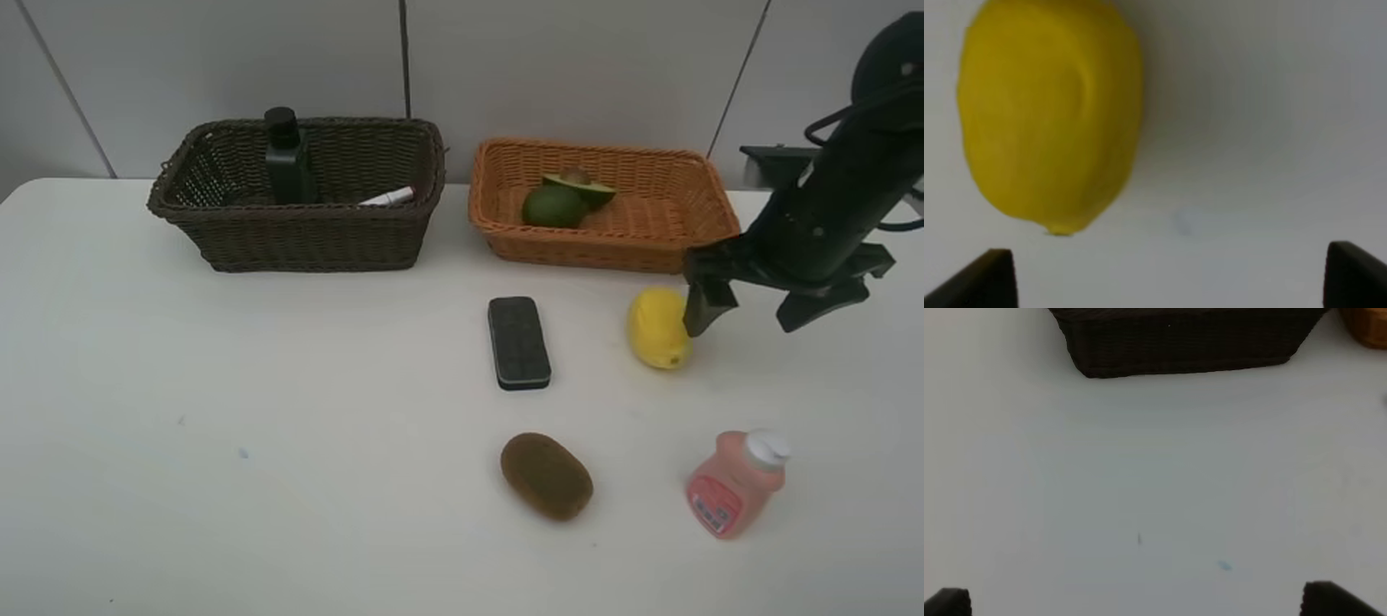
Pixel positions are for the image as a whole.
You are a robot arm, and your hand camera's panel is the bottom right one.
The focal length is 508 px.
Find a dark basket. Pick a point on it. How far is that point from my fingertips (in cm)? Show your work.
Where the fingertips would meet: at (1137, 601), depth ≈ 12.4 cm
Dark basket: at (1185, 331), depth ≈ 48.4 cm
Forward = object depth − fingertip depth = 48.4 − 12.4 = 36.0 cm
Right of the fingertips ≈ 5.6 cm
Down from the fingertips ≈ -16.9 cm
Straight-line distance = √(forward² + right² + down²) = √(36.0² + 5.6² + (-16.9)²) = 40.2 cm
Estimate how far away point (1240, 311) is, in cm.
46.5
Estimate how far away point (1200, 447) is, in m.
0.494
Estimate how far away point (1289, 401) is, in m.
0.538
